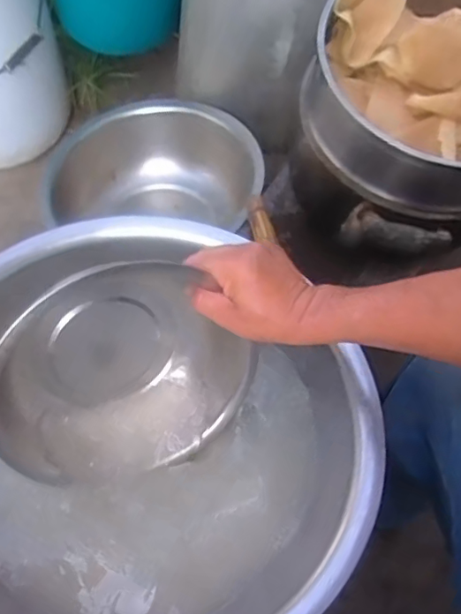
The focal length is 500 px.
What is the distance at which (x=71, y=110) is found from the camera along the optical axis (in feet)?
3.669

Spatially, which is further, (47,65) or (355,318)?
(47,65)

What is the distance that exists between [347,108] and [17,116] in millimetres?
606

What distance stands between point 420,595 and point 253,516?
0.485 m

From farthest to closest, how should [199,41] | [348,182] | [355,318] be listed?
[199,41], [348,182], [355,318]

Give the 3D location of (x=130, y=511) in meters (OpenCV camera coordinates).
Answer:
(-0.114, 0.233, 0.525)

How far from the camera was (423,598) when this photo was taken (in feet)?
2.662

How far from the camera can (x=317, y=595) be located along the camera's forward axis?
1.416ft

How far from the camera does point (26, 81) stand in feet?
3.087

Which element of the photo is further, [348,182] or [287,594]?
[348,182]

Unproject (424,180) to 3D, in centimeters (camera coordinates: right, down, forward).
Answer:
(19.5, -11.4, 63.3)

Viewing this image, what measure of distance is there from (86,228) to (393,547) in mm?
761

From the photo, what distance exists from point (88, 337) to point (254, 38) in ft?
1.861

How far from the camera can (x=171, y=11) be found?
993mm

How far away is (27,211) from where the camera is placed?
993 millimetres

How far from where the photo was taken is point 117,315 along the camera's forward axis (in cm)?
54.6

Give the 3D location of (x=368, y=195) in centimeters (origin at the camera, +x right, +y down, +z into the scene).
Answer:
(14.9, -10.9, 67.3)

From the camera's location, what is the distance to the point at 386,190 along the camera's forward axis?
25.90 inches

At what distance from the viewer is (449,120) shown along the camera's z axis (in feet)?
2.273

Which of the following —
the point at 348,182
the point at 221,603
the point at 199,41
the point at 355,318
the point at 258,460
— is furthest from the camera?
the point at 199,41

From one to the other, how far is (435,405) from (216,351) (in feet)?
0.786

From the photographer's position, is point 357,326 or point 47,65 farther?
point 47,65

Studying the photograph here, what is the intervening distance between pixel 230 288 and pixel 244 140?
0.512 metres
